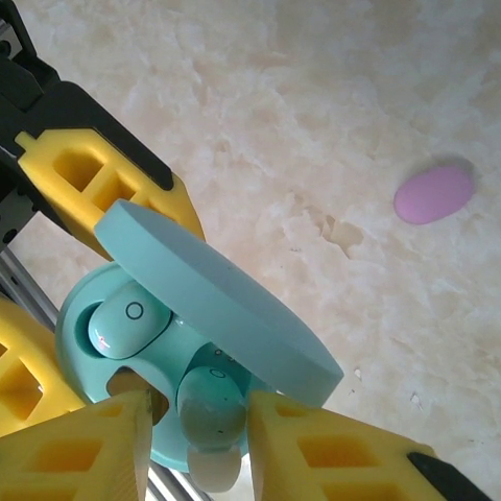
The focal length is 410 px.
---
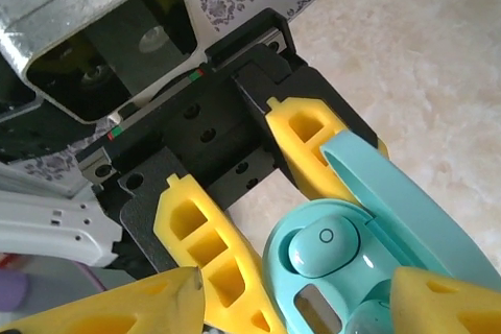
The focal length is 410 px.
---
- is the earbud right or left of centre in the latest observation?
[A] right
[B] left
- A
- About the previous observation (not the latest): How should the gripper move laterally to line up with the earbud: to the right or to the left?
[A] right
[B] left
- B
